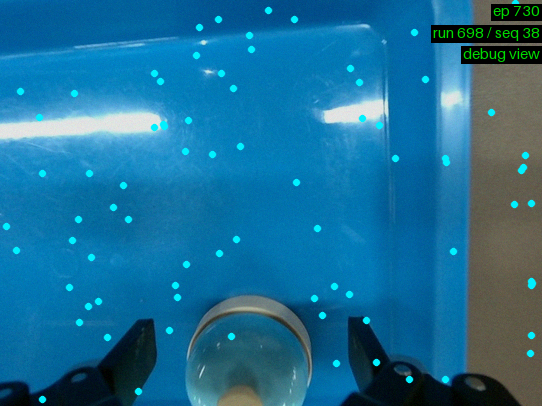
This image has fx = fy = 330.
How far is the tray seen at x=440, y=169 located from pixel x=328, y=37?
About 78 mm

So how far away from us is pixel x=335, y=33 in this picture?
About 150 mm

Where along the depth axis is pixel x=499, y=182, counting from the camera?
About 160 mm

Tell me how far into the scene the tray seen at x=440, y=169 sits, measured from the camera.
About 130 mm

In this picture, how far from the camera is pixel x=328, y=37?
About 151 mm

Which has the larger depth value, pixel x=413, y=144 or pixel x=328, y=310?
Pixel x=328, y=310

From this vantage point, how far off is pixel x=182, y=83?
About 158 mm

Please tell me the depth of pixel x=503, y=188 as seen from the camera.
About 161 mm

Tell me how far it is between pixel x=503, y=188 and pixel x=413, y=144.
About 60 mm

